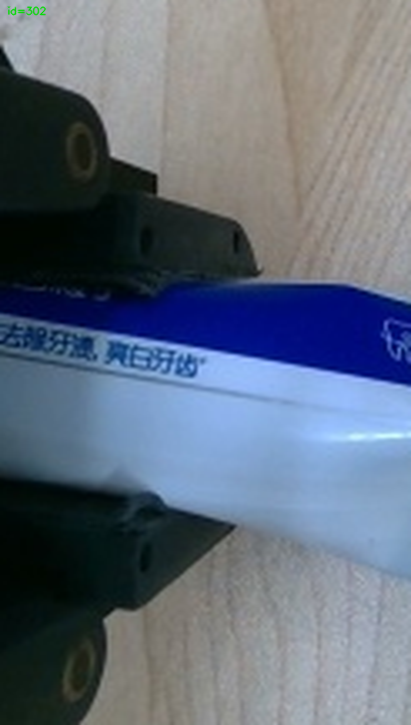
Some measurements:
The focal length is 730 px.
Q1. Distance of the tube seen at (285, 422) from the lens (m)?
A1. 0.076 m.

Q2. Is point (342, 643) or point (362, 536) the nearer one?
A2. Point (362, 536).

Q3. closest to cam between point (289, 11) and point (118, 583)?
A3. Point (118, 583).

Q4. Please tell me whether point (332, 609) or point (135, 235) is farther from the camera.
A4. Point (332, 609).

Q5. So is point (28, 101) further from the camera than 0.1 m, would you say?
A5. No.

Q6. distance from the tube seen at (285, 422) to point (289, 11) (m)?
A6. 0.076 m.

